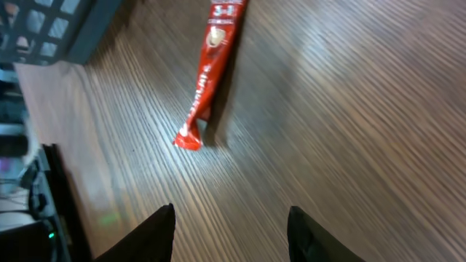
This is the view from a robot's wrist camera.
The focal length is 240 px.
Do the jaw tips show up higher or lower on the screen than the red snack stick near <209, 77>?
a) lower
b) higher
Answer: a
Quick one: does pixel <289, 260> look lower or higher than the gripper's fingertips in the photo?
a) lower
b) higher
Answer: a
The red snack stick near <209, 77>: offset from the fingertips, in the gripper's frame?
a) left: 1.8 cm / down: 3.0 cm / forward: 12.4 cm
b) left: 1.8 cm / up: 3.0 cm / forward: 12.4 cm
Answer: b
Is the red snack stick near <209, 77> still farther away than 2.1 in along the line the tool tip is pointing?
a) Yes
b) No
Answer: a
